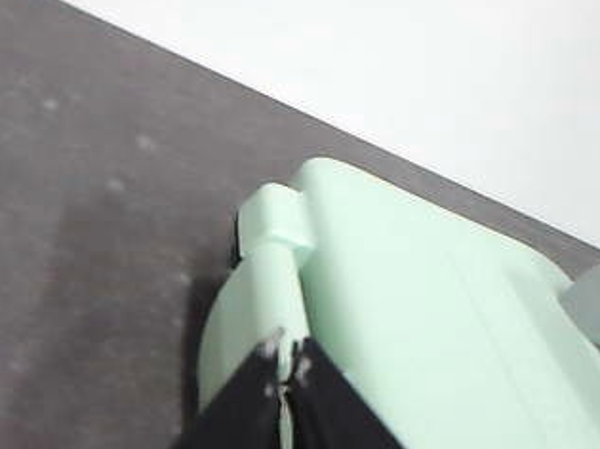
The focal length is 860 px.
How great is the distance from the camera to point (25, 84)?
0.529 m

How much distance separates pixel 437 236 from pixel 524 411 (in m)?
0.119

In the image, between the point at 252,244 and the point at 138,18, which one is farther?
the point at 138,18

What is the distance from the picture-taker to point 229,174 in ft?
1.888

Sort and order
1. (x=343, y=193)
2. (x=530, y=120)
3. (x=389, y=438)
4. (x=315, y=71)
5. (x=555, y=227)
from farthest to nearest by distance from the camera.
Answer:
(x=555, y=227) > (x=530, y=120) > (x=315, y=71) > (x=343, y=193) > (x=389, y=438)

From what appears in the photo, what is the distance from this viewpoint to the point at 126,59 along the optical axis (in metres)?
0.648

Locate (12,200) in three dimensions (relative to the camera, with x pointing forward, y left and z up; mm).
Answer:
(420, 140, 12)

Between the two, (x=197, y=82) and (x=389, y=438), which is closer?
(x=389, y=438)

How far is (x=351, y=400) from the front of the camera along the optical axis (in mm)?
101

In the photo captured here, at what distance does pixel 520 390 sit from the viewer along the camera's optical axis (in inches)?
12.88

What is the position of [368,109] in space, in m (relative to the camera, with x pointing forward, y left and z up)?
(0.774, -0.062, 0.104)

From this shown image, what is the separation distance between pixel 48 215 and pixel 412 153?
1.463ft

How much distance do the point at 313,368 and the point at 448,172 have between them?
726mm

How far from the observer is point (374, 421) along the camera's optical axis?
97 millimetres

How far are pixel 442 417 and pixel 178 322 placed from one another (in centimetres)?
16.2

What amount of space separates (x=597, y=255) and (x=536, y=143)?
0.426 feet

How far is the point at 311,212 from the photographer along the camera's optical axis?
38.1 cm

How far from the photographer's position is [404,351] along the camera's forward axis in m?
0.308

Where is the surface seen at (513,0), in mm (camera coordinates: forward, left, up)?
(735, -183, 192)

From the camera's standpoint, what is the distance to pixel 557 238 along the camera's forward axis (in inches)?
32.55

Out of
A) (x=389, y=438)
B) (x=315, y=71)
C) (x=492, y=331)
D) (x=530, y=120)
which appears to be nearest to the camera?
(x=389, y=438)

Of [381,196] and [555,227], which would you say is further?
[555,227]

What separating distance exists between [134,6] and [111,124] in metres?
0.187
